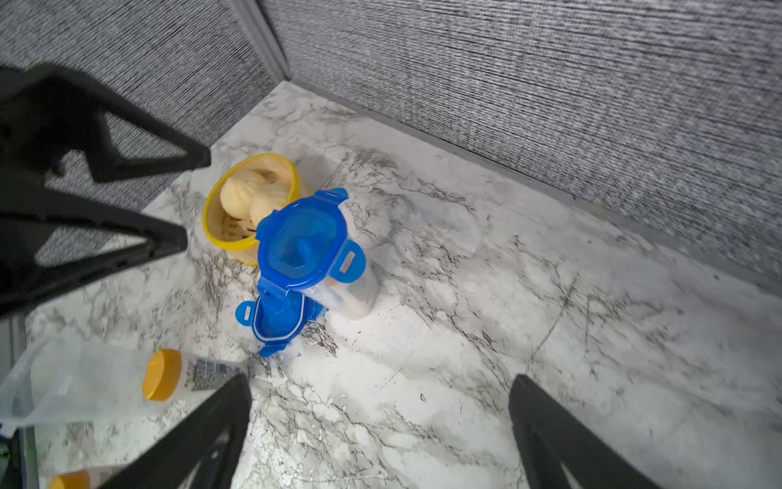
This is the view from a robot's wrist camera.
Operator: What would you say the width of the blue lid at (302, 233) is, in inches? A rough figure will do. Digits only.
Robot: 3
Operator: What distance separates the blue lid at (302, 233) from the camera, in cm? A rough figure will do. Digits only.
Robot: 24
